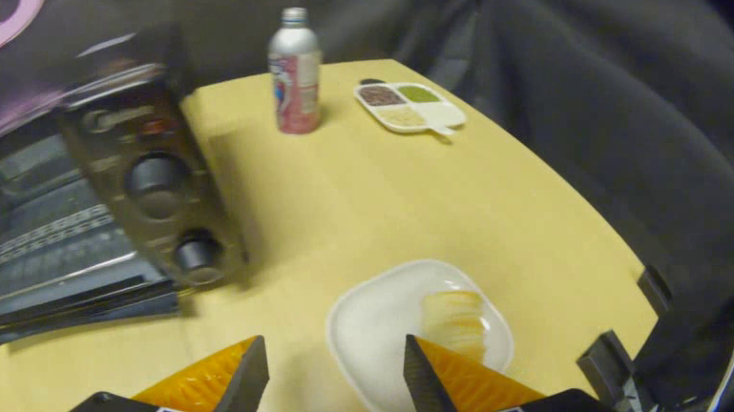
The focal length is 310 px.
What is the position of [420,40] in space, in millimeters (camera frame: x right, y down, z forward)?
(148, -504, 714)

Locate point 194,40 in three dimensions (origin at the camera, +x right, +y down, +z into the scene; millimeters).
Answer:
(-327, -382, 462)

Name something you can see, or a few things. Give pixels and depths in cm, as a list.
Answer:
- table [338, 202]: 33.5 cm

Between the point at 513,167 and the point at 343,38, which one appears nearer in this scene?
the point at 513,167

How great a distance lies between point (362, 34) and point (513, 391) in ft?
2.53

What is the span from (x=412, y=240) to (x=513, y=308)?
130 mm

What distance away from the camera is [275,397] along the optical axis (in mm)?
187

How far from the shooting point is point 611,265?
1.051 feet

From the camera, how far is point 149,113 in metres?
0.11

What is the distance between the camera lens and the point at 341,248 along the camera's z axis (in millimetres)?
293

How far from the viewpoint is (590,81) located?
0.54 metres

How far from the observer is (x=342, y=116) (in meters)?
0.47

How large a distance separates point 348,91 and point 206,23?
0.33m

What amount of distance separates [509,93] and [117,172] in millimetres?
908

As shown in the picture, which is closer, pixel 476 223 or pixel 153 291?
pixel 153 291

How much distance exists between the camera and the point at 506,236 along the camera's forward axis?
12.92 inches

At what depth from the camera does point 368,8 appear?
1.891 feet

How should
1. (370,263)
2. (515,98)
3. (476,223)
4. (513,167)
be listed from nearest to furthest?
(370,263) < (476,223) < (513,167) < (515,98)
